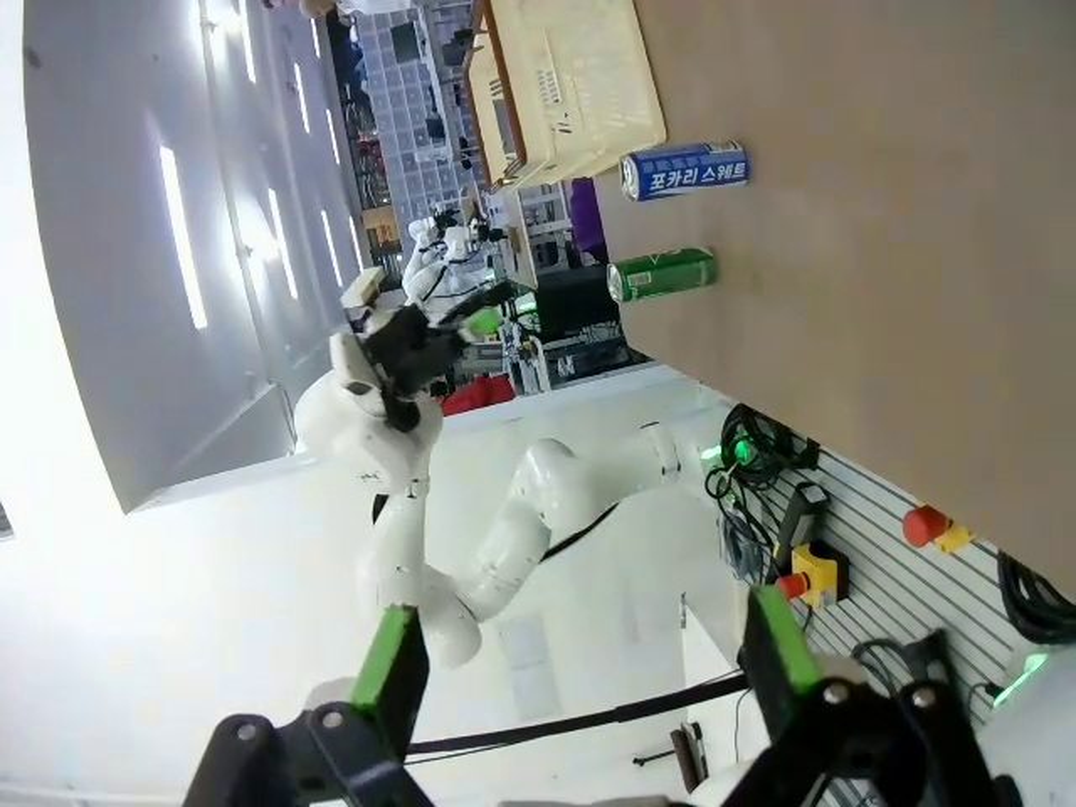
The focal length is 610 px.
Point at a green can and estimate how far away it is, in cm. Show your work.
Pixel: (651, 276)
Opposite edges: (657, 254), (665, 294)
Span in pixels = √((665 − 657)² + (294 − 254)²) = 41 px
Actual span ≈ 5.0 cm
Distance = focal length × actual span ÷ span in pixels = 610 × 5.0 ÷ 41 = 74.4 cm
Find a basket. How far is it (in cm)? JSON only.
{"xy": [562, 93], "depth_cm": 70.5}
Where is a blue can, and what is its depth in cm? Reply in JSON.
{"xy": [659, 172], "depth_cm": 55.4}
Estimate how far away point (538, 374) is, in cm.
304.0
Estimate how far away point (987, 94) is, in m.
0.27
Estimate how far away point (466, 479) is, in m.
2.05
